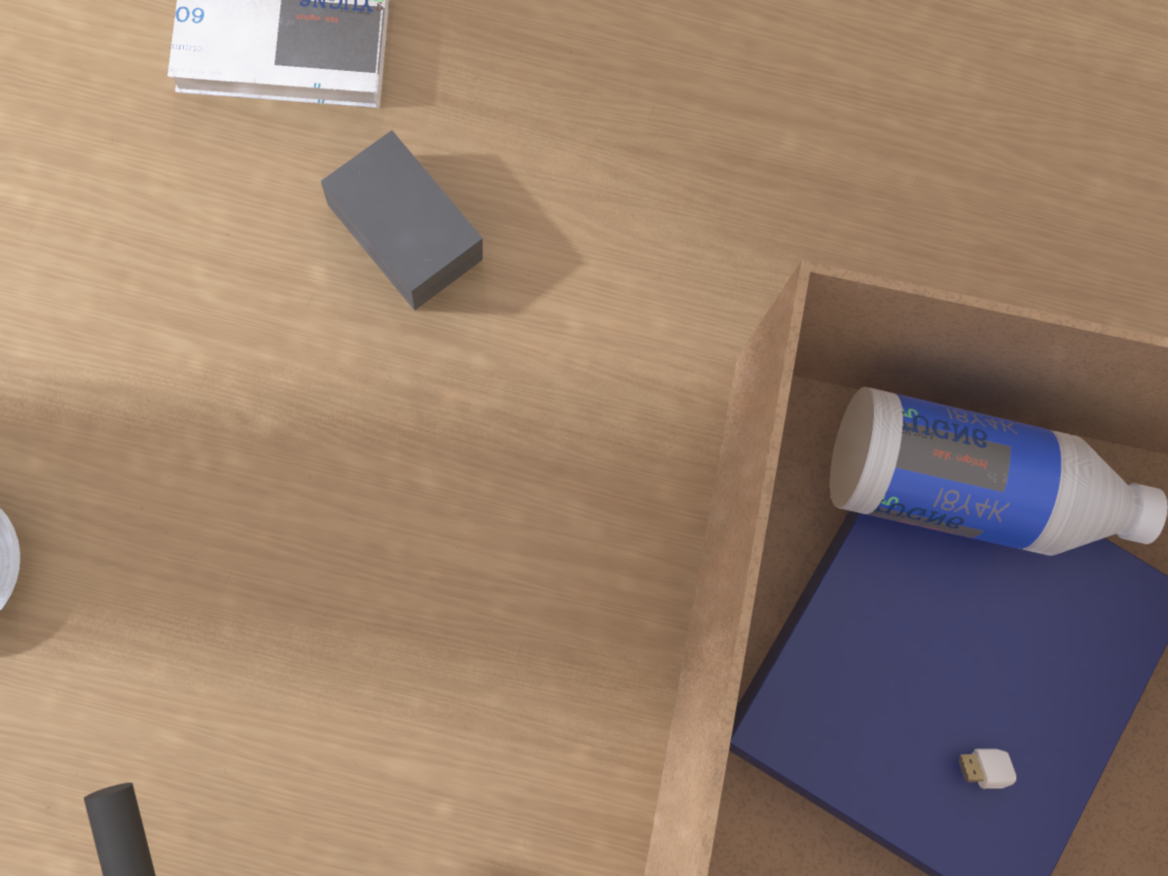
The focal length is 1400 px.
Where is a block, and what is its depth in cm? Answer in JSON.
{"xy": [403, 219], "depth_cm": 78.0}
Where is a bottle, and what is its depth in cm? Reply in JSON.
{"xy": [983, 477], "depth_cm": 69.6}
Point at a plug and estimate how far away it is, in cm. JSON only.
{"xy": [988, 768], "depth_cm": 71.8}
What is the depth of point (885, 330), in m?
0.70
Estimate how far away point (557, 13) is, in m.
0.85
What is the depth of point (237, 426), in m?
0.79
